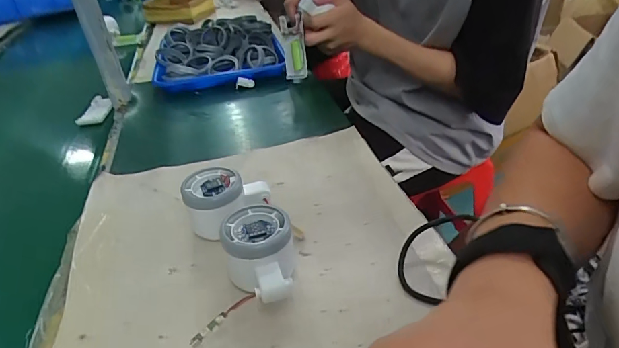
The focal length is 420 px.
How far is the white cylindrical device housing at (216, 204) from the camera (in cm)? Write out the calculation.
Edges: (181, 196), (270, 196)
True size ≈ 8.9 cm
Size in pixels = 270 - 181 = 89 px
Distance from the camera = focal length × true size / size in pixels = 420 × 8.9 / 89 = 42.0 cm
